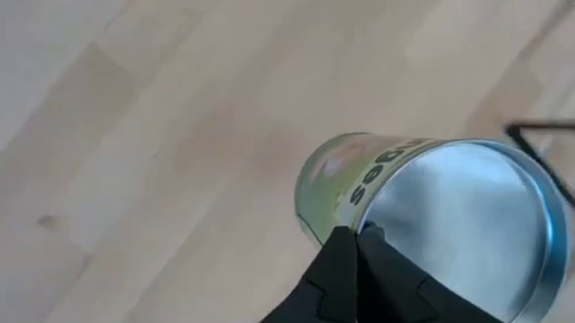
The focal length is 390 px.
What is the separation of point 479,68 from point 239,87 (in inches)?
8.85

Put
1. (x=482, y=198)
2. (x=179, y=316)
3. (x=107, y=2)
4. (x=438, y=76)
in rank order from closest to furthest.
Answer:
(x=482, y=198), (x=107, y=2), (x=179, y=316), (x=438, y=76)

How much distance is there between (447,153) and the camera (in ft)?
0.400

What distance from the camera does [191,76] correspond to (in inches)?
11.78

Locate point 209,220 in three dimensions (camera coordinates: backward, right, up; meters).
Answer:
(-0.315, -0.063, -0.048)

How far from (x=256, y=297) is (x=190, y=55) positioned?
20.7 centimetres

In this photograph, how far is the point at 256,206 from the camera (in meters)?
0.323

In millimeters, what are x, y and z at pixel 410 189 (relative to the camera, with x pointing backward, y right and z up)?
(-124, 40, -9)

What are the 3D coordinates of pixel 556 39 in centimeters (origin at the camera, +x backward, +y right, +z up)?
(-37.1, 26.7, 12.1)

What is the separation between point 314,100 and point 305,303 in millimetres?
273

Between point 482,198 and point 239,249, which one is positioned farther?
point 239,249

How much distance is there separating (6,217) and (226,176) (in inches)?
6.22

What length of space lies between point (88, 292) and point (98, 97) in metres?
0.150

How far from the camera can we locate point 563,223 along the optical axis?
0.117m

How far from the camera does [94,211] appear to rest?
0.968 ft

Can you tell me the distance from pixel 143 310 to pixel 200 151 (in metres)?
0.138

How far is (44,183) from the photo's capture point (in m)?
0.285

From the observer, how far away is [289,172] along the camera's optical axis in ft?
1.071

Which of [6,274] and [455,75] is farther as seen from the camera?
[455,75]

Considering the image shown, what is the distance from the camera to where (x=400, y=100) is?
0.341 m

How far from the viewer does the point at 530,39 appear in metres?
0.363

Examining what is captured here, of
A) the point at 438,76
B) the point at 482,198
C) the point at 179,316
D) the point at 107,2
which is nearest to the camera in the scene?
the point at 482,198

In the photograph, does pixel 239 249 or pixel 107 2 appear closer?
pixel 107 2
